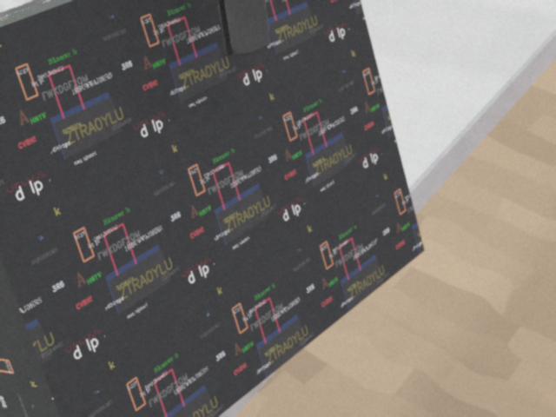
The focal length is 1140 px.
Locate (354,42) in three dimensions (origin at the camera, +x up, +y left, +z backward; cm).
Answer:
(7.4, -3.4, -50.6)

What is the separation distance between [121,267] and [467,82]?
0.35 metres

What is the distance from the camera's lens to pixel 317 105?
0.49m

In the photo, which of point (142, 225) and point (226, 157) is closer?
point (142, 225)

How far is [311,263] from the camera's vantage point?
483 millimetres

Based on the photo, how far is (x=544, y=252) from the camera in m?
1.46

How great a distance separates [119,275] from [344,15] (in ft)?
0.55

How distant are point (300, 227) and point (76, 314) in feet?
0.40

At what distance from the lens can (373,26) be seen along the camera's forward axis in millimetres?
735

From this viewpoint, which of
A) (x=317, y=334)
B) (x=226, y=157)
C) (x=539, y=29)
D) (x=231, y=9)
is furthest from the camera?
(x=539, y=29)

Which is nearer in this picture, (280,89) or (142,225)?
(142,225)

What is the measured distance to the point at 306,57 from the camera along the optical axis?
1.580 feet

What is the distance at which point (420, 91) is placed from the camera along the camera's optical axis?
69.0 centimetres

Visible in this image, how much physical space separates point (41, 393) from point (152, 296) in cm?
5.4

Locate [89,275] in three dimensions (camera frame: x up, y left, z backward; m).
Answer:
(-0.023, 0.065, -0.394)

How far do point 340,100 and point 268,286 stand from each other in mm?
92

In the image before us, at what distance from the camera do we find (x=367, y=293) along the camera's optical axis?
1.678 feet

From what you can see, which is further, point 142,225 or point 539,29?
point 539,29

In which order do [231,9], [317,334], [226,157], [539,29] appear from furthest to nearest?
[539,29] → [317,334] → [226,157] → [231,9]

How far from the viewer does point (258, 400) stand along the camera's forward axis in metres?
1.30

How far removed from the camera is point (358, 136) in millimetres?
508

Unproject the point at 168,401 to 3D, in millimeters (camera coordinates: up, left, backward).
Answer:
(-71, 41, -421)

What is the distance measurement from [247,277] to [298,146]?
6.2 centimetres
